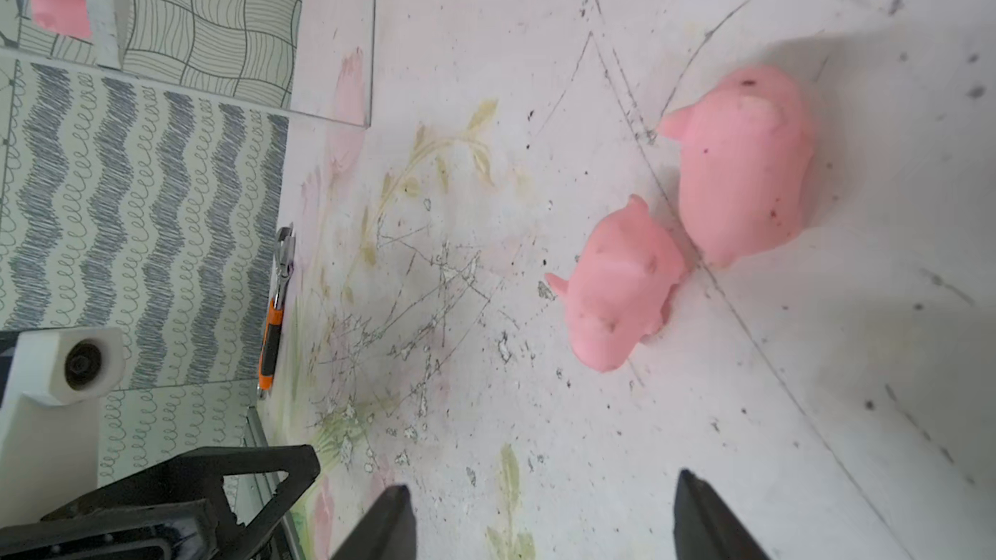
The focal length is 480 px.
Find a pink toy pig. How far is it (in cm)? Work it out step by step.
Position in the image: (743, 134)
Edge pixels: (715, 87), (774, 246)
Span in the image = √((774 − 715)² + (246 − 87)²) = 170 px
Physical span ≈ 3.9 cm
Depth = focal length × physical span / span in the image = 480 × 3.9 / 170 = 11.0 cm
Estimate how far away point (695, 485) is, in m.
0.090
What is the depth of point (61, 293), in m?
0.547
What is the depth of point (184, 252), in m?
0.613
